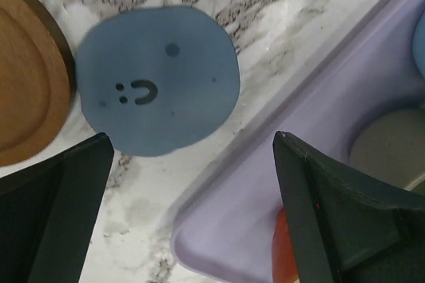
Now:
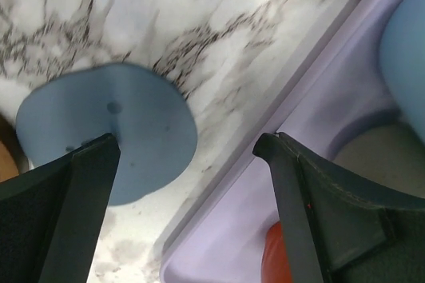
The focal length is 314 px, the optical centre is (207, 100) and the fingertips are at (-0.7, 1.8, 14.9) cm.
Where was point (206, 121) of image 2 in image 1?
[249, 80]
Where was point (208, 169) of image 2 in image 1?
[240, 131]
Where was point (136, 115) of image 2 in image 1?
[189, 62]
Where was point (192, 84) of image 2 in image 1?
[246, 39]
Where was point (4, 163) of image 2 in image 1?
[60, 87]
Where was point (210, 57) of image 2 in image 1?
[267, 16]
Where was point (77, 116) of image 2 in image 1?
[135, 53]
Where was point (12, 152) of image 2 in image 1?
[69, 77]
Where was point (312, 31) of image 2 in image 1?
[359, 7]
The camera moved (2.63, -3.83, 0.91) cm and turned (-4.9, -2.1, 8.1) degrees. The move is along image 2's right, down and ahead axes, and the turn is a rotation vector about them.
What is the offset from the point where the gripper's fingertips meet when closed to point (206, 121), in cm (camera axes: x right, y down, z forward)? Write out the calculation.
Match in image 1: (249, 80)
Lens distortion: small
Without the rotation = (249, 80) rotated by (4.9, 2.1, -8.1) degrees = (256, 46)
Disparity in y = 46 − 121 = -75 px
Pixels from centre = 46 − 100 = -54 px
Depth = (focal length × move down − pixels from centre × move ahead) ÷ disparity = (314 × (-3.83) − (-54) × 0.91) ÷ (-75) = (-1202.62 − (-49.14)) ÷ (-75) = -1153.48 ÷ (-75) = 15.4 cm
Right of the camera = (x − centre x) × depth ÷ focal length = (206 − 207) × 15.4 ÷ 314 = 0.0 cm
Down from the camera = (y − centre y) × depth ÷ focal length = (121 − 100) × 15.4 ÷ 314 = 1.0 cm
From the fingertips = (right, down, depth) − fingertips = (0.0, 1.0, 15.4) − (-0.7, 1.8, 14.9) = (0.7, -0.8, 0.5) cm
If I closed now, would that point be between the fingertips? maybe
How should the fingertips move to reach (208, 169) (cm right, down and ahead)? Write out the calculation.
Match in image 1: (240, 131)
Lens distortion: small
Without the rotation = (240, 131) rotated by (4.9, 2.1, -8.1) degrees = (254, 98)
Disparity in y = 98 − 169 = -71 px
Pixels from centre = 98 − 100 = -2 px
Depth = (focal length × move down − pixels from centre × move ahead) ÷ disparity = (314 × (-3.83) − (-2) × 0.91) ÷ (-71) = (-1202.62 − (-1.82)) ÷ (-71) = -1200.8 ÷ (-71) = 16.9 cm
Right of the camera = (x − centre x) × depth ÷ focal length = (208 − 207) × 16.9 ÷ 314 = 0.1 cm
Down from the camera = (y − centre y) × depth ÷ focal length = (169 − 100) × 16.9 ÷ 314 = 3.7 cm
From the fingertips = (right, down, depth) − fingertips = (0.1, 3.7, 16.9) − (-0.7, 1.8, 14.9) = (0.8, 1.9, 2.0) cm
If I closed now, would that point be between the fingertips? no
